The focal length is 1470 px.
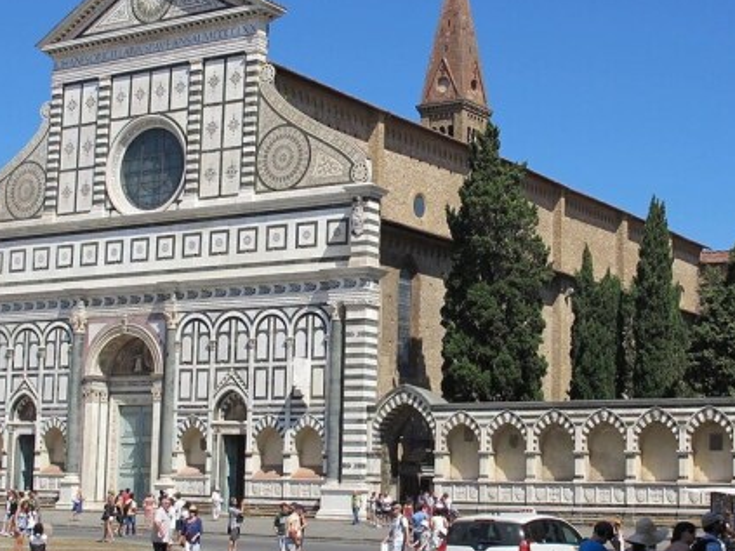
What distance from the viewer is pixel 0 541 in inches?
1518

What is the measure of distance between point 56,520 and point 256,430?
7.33 m

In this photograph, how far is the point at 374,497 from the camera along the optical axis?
45943 mm

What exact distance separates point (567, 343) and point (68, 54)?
23586 millimetres

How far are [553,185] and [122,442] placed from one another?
2285 cm

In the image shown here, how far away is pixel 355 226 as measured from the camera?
154ft

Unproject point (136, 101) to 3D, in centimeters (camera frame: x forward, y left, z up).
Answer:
(5338, 833, 627)

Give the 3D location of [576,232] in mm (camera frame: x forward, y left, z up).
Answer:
(67045, -9532, 1985)

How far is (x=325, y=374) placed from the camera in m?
47.4

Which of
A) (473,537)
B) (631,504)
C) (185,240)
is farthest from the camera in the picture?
(185,240)

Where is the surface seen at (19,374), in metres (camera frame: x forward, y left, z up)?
(54.51, 12.71, -3.62)

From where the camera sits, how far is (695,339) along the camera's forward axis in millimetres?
54531

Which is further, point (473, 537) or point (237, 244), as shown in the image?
point (237, 244)

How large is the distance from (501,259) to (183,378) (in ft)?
39.0

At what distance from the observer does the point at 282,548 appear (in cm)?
2676

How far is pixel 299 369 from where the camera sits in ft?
157

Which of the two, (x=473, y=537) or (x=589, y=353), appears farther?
(x=589, y=353)

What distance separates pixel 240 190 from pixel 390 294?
619 centimetres

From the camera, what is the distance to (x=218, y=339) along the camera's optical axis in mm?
49978

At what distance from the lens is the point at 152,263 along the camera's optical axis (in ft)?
170

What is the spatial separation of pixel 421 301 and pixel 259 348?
252 inches

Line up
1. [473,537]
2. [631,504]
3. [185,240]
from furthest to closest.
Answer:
[185,240] → [631,504] → [473,537]
